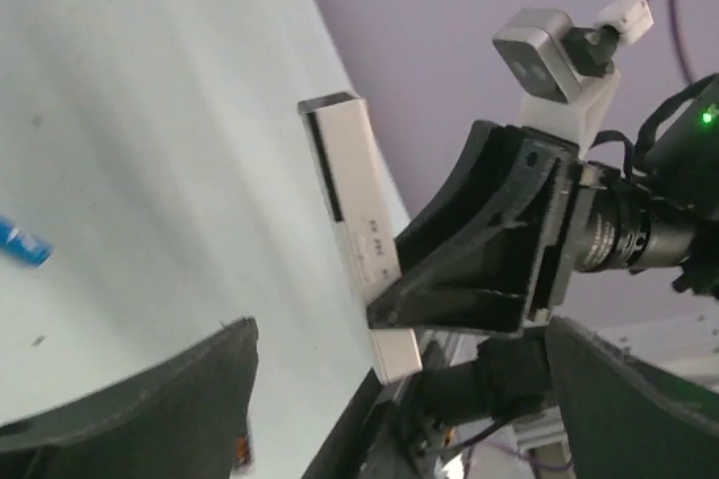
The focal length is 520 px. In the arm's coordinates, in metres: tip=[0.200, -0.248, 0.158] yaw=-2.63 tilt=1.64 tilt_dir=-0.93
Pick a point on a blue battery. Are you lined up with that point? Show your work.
Blue battery: pixel (0, 232)
Going straight down, the gripper lands at: (39, 436)
Gap right in the picture ≈ -0.058 m
Gap up in the picture ≈ 0.058 m
Picture right, in the arm's axes = (cos(yaw), sin(yaw)) = (cos(-2.63), sin(-2.63)) = (-0.872, -0.490)
Picture up, in the arm's axes = (-sin(yaw), cos(yaw)) = (0.490, -0.872)
Move = gap right * picture right + gap up * picture up = -0.058 * (-0.872, -0.490) + 0.058 * (0.490, -0.872) = (0.079, -0.022) m
Target = tip + move = (0.200, -0.248) + (0.079, -0.022) = (0.279, -0.270) m
Length of the move = sqrt(0.079^2 + (-0.022)^2) = 0.082 m
Lined up (within 0.02 m)? 0.082 >= 0.02, so no
